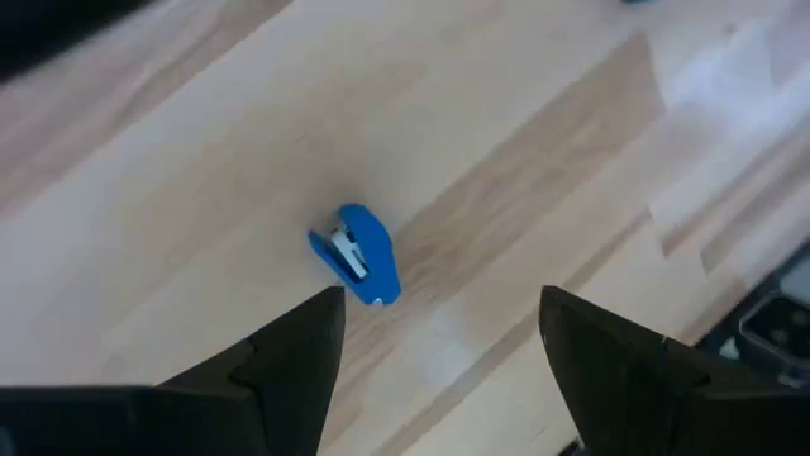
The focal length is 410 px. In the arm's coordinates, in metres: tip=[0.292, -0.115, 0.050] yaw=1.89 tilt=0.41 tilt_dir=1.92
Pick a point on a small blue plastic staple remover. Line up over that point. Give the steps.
Small blue plastic staple remover: at (357, 255)
Spot straight below the gripper: (387, 248)
Offset right in the picture ≈ -0.010 m
Offset up in the picture ≈ -0.002 m
Picture right, in the arm's axes = (cos(yaw), sin(yaw)) = (cos(1.89), sin(1.89)) = (-0.314, 0.949)
Picture up, in the arm's axes = (-sin(yaw), cos(yaw)) = (-0.949, -0.314)
Move = offset right · picture right + offset up · picture up = -0.010 · (-0.314, 0.949) + (-0.002) · (-0.949, -0.314) = (0.005, -0.009) m
Goal = tip + move = (0.292, -0.115) + (0.005, -0.009) = (0.297, -0.124) m
Length of the move = √(0.005² + (-0.009)²) = 0.010 m
Lined up to begin with (within 0.02 m)? 0.010 < 0.02, so yes
